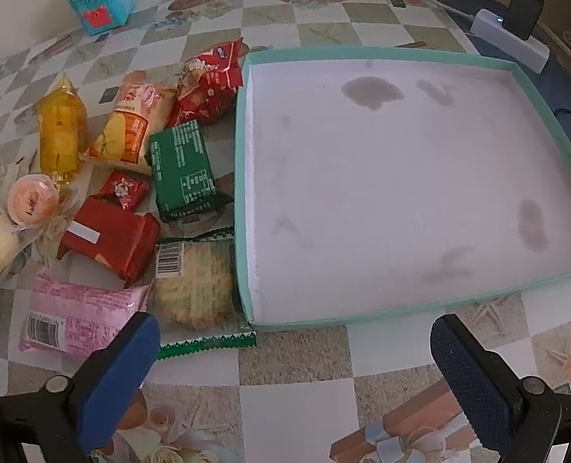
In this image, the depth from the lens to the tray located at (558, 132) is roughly 21.7 cm.
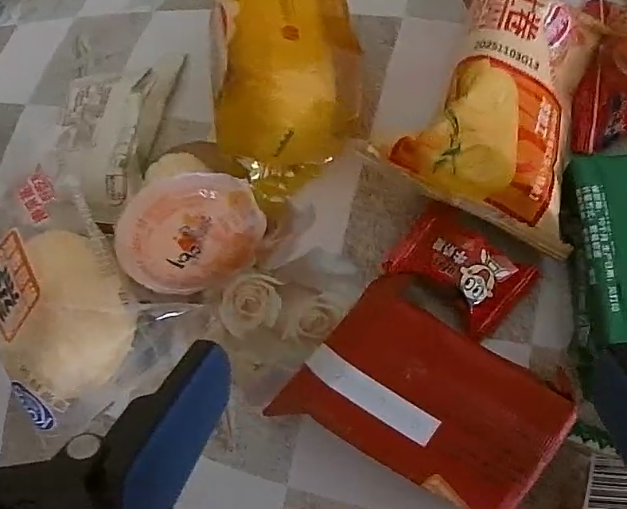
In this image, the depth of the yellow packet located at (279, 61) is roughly 13.9 cm.
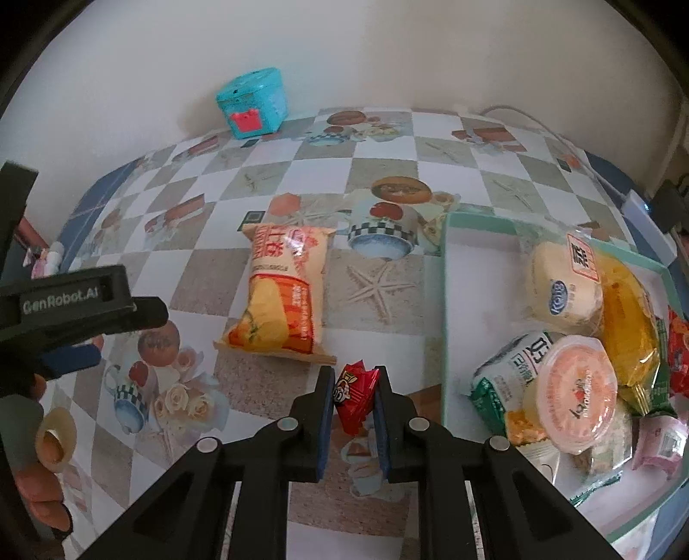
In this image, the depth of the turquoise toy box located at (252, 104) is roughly 24.5 cm.
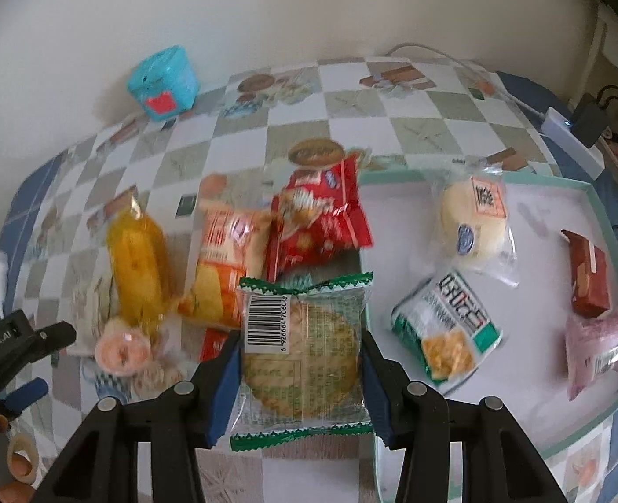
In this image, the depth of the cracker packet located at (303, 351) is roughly 10.2 cm.
